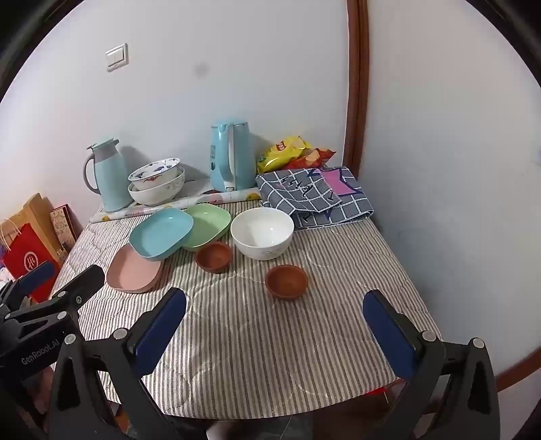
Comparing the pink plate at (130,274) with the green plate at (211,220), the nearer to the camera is the pink plate.
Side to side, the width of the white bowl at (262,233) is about 11.8 centimetres.
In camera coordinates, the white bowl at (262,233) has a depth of 44.2 centimetres.
